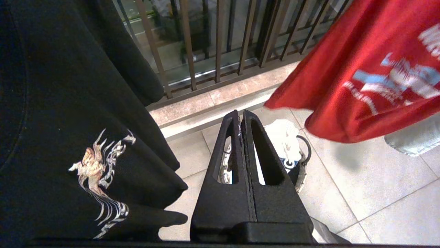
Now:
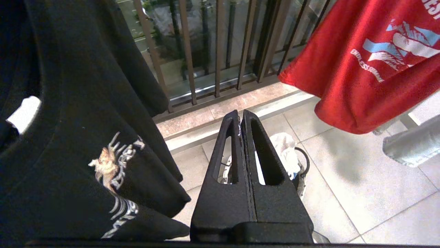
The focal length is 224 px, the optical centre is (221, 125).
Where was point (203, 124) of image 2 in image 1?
[203, 110]
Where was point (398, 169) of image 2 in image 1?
[399, 158]
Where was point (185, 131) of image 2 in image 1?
[184, 117]
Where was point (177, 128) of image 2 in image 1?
[176, 114]
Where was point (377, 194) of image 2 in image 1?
[377, 182]
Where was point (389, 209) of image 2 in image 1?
[388, 197]
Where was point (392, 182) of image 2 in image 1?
[392, 170]
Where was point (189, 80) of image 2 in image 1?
[188, 65]
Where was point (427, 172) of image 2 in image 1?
[429, 161]
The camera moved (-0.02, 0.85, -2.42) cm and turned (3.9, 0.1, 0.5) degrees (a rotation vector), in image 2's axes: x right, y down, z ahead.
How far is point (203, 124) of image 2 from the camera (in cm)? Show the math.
Match in image 1: (203, 110)
Lens distortion: small
With the camera's turn undone = (203, 110) rotated by (-3.9, -0.1, -0.5) degrees = (203, 125)
Parallax in y = 125 - 124 = 1 px, too small to triangulate
Estimated depth ≈ 116.1 cm
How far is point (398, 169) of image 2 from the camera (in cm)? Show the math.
Match in image 1: (399, 158)
Lens distortion: small
With the camera's turn undone = (399, 158) rotated by (-3.9, -0.1, -0.5) degrees = (401, 172)
Parallax in x = 401 - 398 = 3 px, too small to triangulate
Estimated depth ≈ 137.1 cm
